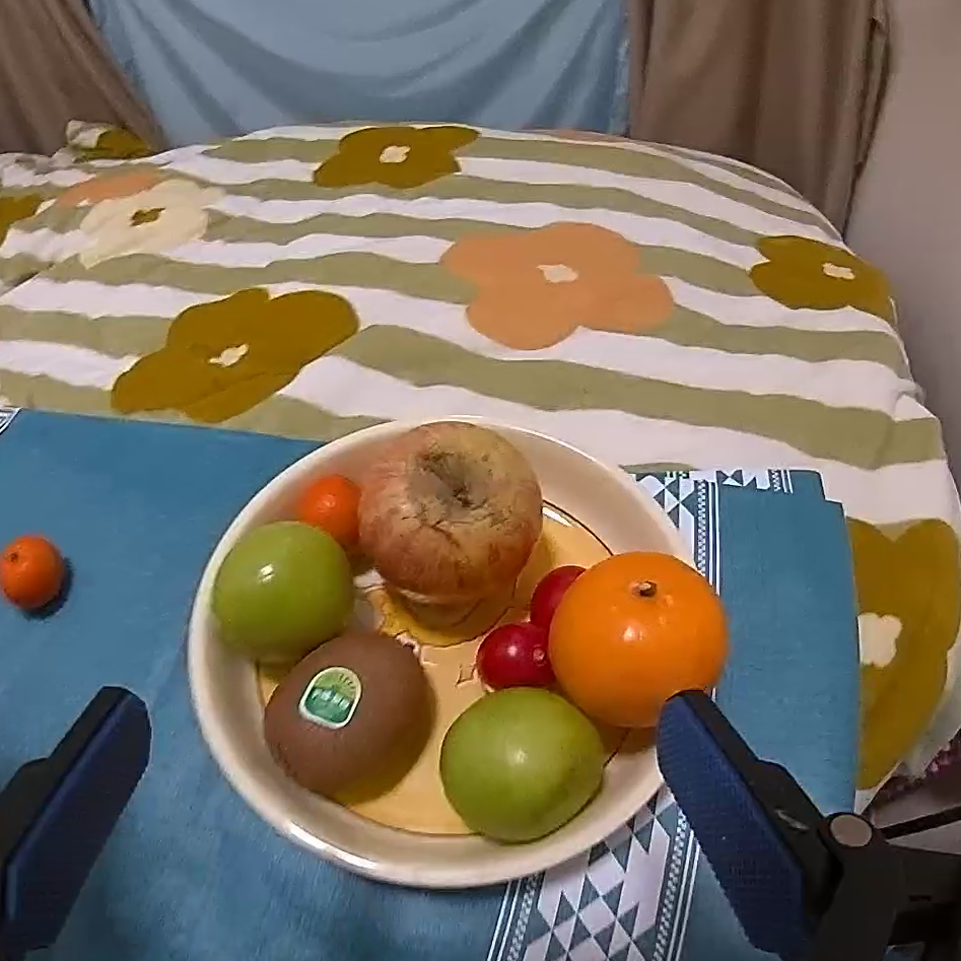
Is the russet apple narrow enough relative to a 0.034 meters gripper opening?
no
Quick one: in the image, is the russet apple right of the orange at x=636, y=633 or left of it?
left
As the camera sees it, how much left or right, up or down, and forward or back does the russet apple at x=450, y=513 need to travel to get to the red tomato at x=511, y=656? In m, please.
0.022 meters to the right; 0.050 meters down; 0.006 meters back
